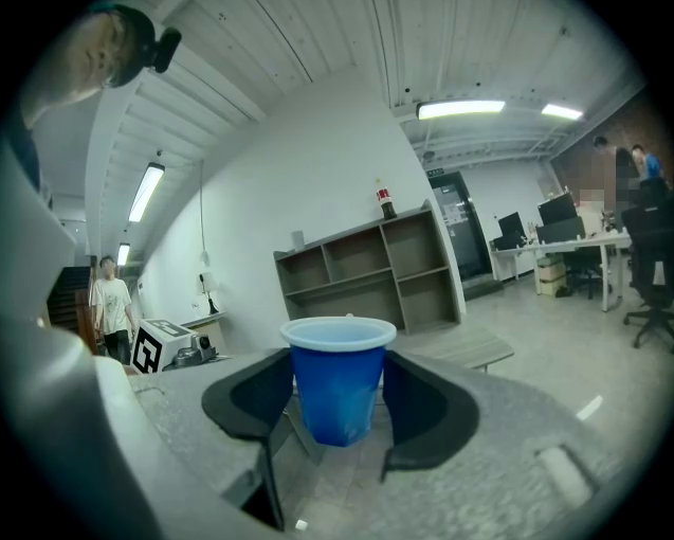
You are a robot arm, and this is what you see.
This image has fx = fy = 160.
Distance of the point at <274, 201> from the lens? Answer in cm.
105.4 cm
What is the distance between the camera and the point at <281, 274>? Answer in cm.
92.1 cm
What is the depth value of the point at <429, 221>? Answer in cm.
72.1 cm
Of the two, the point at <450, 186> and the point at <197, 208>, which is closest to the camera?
The point at <197, 208>
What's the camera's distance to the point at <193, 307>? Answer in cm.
134.5 cm
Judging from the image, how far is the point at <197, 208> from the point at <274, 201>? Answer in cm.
121.4 cm
